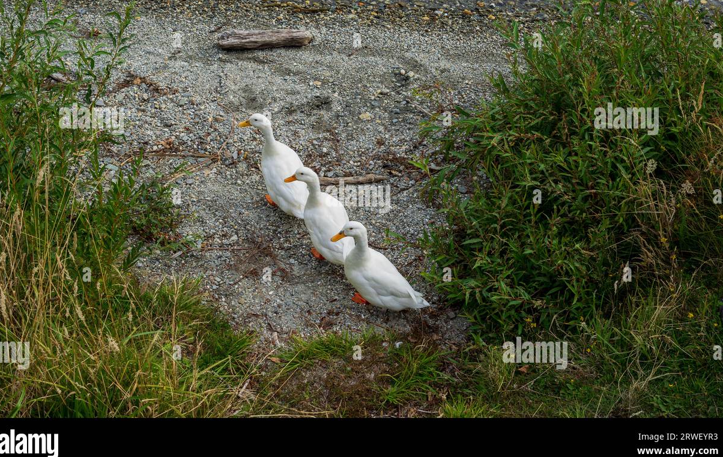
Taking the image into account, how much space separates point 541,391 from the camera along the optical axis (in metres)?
4.47

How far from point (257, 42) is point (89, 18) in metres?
2.06

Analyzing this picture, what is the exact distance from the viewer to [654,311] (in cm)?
463

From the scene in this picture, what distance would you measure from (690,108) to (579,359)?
6.86 ft

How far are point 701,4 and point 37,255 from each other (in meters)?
7.79

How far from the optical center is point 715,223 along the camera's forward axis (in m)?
4.95

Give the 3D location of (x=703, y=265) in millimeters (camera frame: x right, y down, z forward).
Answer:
(2312, 247, 4904)

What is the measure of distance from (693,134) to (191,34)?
17.3 feet

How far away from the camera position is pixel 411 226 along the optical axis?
5.78 m

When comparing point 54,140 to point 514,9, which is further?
point 514,9

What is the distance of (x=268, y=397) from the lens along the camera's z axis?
4.48m

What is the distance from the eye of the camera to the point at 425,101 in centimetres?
692

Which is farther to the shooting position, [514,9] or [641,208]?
[514,9]

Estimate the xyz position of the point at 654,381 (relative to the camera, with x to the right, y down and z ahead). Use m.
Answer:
(1.78, 0.93, 4.40)

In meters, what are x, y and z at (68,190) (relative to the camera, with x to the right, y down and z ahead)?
(-1.90, -0.25, 4.70)

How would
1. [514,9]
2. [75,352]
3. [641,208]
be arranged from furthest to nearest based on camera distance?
[514,9] > [641,208] > [75,352]

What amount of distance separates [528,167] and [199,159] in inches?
114

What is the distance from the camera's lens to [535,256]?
16.2 feet

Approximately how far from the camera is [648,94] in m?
5.12

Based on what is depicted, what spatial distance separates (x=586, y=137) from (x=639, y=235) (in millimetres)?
776

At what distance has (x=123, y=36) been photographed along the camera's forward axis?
25.1ft

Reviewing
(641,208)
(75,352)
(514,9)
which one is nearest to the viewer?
(75,352)

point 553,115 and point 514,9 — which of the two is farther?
point 514,9
